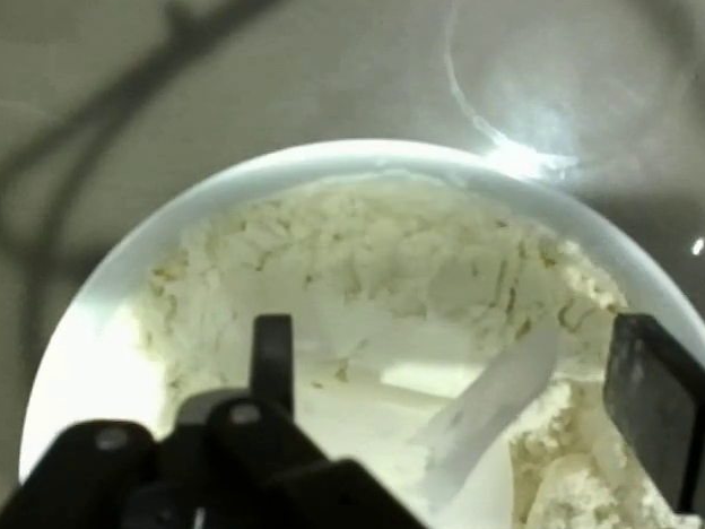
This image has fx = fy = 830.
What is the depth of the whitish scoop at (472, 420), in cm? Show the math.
Actual span ≈ 4.9 cm
Opposite edges: (417, 488), (554, 322)
Apparent span = √((554 − 417)² + (488 − 322)²) = 215 px
Depth = focal length × actual span ÷ apparent span = 830 × 4.9 ÷ 215 = 18.9 cm
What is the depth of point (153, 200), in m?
0.261
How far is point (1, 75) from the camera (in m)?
0.267
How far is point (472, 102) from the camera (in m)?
0.245
